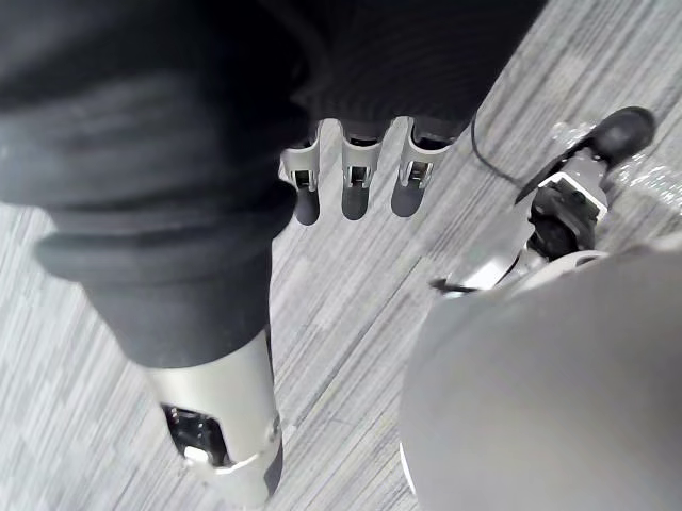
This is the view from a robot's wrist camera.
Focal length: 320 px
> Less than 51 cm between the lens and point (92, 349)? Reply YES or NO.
NO
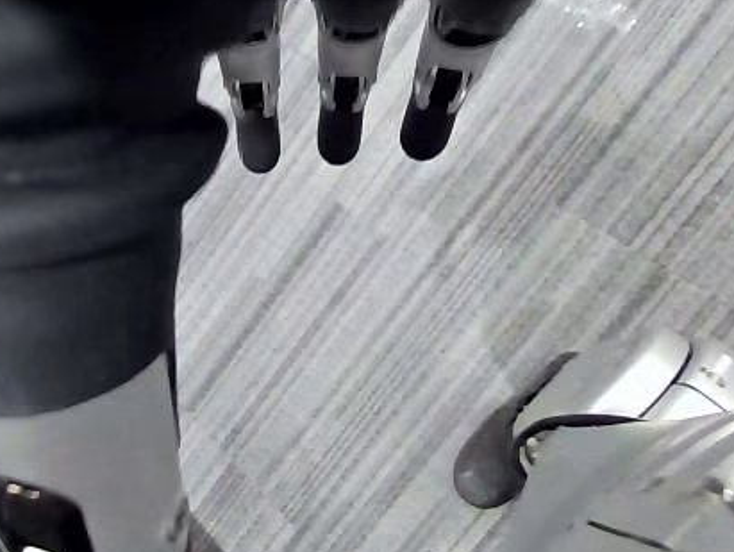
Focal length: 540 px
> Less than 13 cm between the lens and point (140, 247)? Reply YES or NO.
YES
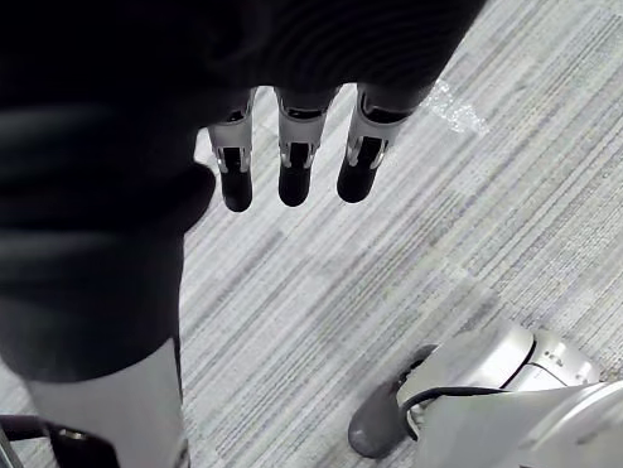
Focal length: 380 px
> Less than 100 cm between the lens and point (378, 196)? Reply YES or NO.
YES
